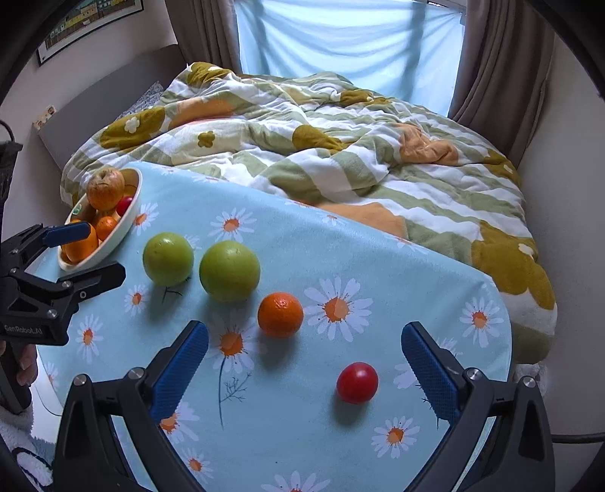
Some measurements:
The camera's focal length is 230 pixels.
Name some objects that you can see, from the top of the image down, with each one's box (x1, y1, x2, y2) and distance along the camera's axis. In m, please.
1. patterned duvet: [61, 62, 557, 363]; 0.573 m
2. grey pillow: [116, 81, 164, 120]; 0.907 m
3. light blue tablecloth: [40, 163, 511, 492]; 0.158 m
4. red cherry tomato: [116, 196, 133, 217]; 0.250 m
5. green round fruit: [143, 232, 194, 287]; 0.185 m
6. green round fruit: [199, 241, 260, 302]; 0.173 m
7. orange citrus fruit: [258, 292, 304, 338]; 0.168 m
8. red cherry tomato: [337, 362, 379, 404]; 0.146 m

